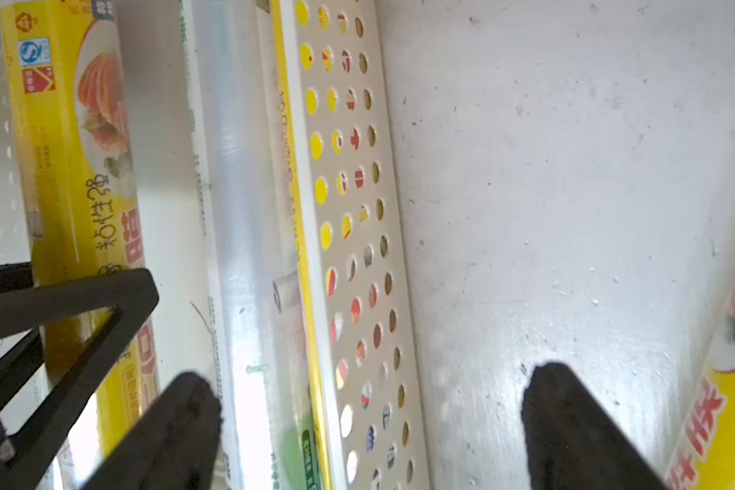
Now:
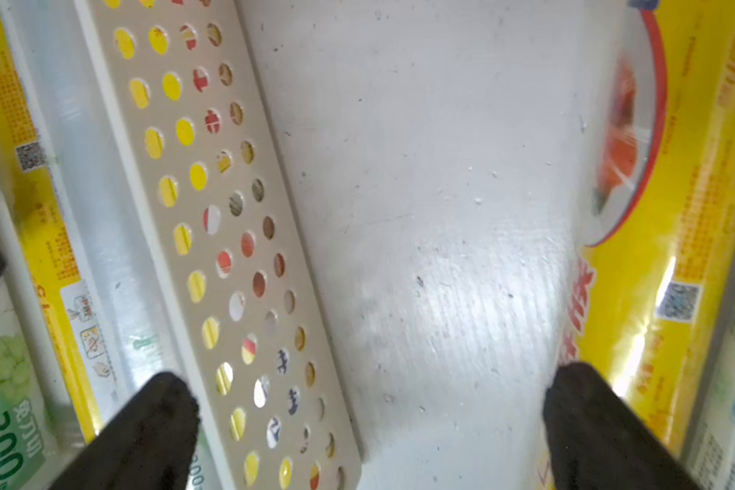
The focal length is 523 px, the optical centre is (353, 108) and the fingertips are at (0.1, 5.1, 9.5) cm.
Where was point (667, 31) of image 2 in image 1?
out of view
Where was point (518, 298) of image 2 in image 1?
[625, 407]
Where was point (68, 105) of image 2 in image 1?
[229, 140]
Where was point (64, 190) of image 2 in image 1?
[211, 215]
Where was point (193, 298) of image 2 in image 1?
[335, 338]
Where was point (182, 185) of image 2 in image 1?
[335, 232]
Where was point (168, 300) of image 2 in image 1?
[320, 336]
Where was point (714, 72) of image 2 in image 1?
out of view
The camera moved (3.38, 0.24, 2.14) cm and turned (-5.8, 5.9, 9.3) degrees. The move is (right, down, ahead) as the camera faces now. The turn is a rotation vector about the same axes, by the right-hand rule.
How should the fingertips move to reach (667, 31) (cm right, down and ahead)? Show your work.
Same point in image 1: out of view, so can't triangulate
Depth by eye ≈ 13.4 cm
Right of the camera ≈ 8.0 cm
Down from the camera ≈ -1.8 cm
From the fingertips = (right, down, depth) - fingertips = (8.0, -1.8, 13.4) - (0.1, 5.1, 9.5) = (7.9, -6.9, 3.9) cm
Between the fingers? no
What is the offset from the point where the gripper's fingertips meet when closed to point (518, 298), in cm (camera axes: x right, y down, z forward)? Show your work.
Same point in image 1: (625, 407)
Lens distortion: small
With the camera's turn undone = (625, 407) rotated by (5.8, -5.9, -9.3) degrees = (585, 290)
Shift in x = 585 - 518 = 67 px
Pixels from centre = 585 - 353 = 232 px
Depth = (focal length · move right - pixels from centre · move ahead) / shift = (523 · 3.38 - 232 · 2.14) / 67 = (1767.74 - 496.48) / 67 = 1271.26 / 67 = 19.0 cm
Right of the camera ≈ 6.0 cm
Down from the camera ≈ 6.4 cm
From the fingertips = (right, down, depth) - fingertips = (6.0, 6.4, 19.0) - (0.1, 5.1, 9.5) = (5.9, 1.3, 9.5) cm
Between the fingers? no
